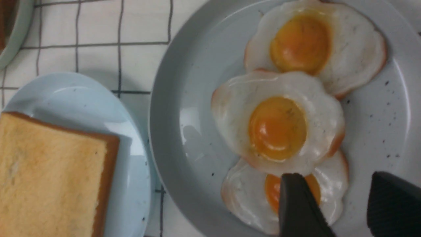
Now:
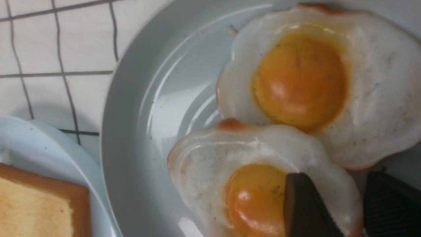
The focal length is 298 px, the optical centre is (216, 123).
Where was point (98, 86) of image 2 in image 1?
[149, 53]
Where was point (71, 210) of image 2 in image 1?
[106, 151]
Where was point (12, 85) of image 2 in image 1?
[65, 54]
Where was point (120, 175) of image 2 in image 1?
[160, 114]
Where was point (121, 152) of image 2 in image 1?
[165, 96]
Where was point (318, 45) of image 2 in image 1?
[314, 21]
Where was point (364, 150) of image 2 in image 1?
[339, 85]
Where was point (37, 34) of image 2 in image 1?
[100, 14]
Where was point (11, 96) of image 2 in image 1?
[60, 63]
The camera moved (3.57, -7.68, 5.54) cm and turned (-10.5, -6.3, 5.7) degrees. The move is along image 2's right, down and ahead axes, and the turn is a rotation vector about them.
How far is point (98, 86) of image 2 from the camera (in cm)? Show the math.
Match in image 1: (149, 53)
Lens distortion: small
With the camera's turn undone = (149, 53) rotated by (10.5, 6.3, -5.7) degrees = (170, 0)
Shift in y = 0 - 86 = -86 px
Pixels from centre = 0 - 123 = -123 px
Depth = (focal length * move down - pixels from centre * move ahead) / shift = (298 * (-7.68) - (-123) * 5.54) / (-86) = (-2288.64 - (-681.42)) / (-86) = -1607.22 / (-86) = 18.7 cm
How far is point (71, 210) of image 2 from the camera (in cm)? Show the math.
Match in image 1: (106, 151)
Lens distortion: small
With the camera's turn undone = (106, 151) rotated by (10.5, 6.3, -5.7) degrees = (143, 105)
Shift in y = 105 - 210 = -105 px
Pixels from centre = 105 - 123 = -18 px
Depth = (focal length * move down - pixels from centre * move ahead) / shift = (298 * (-7.68) - (-18) * 5.54) / (-105) = (-2288.64 - (-99.72)) / (-105) = -2188.92 / (-105) = 20.8 cm
